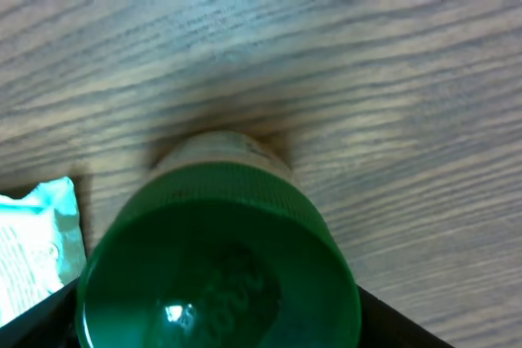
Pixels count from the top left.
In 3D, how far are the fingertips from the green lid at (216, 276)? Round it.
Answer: approximately 3 centimetres
